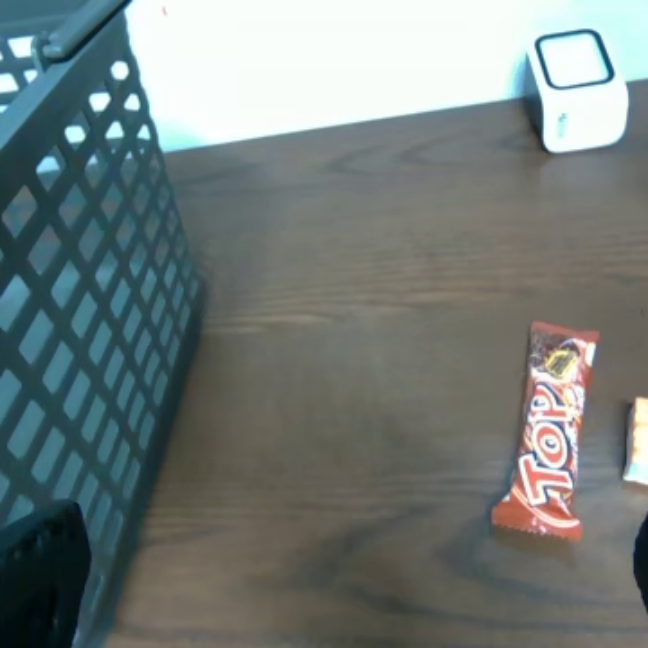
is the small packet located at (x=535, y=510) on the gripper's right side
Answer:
yes
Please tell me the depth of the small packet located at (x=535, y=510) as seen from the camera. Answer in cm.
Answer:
36.3 centimeters.
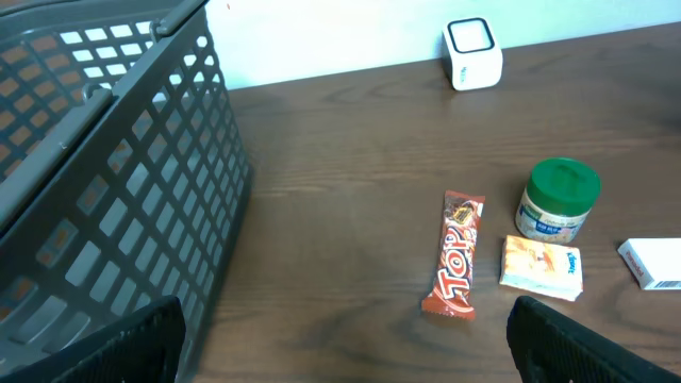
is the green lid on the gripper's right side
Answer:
yes
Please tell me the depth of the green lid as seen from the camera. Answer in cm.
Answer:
36.0 centimeters.
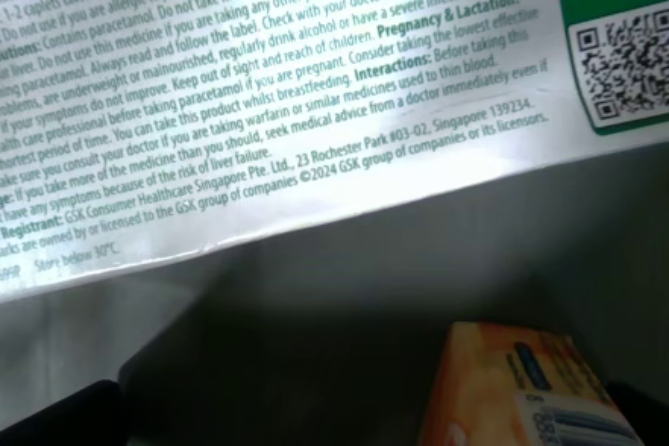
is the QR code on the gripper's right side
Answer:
yes
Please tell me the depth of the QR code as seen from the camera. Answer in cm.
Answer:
5.9 centimeters.
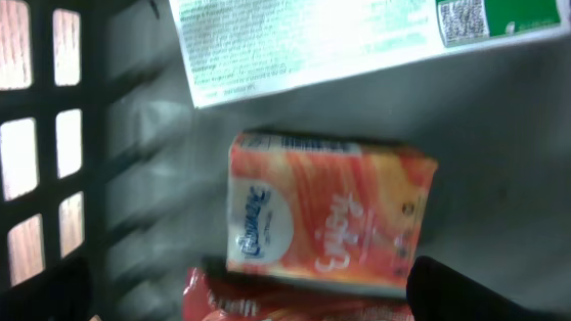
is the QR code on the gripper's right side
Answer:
yes
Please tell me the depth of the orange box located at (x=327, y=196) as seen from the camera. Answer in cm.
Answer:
12.3 centimeters.
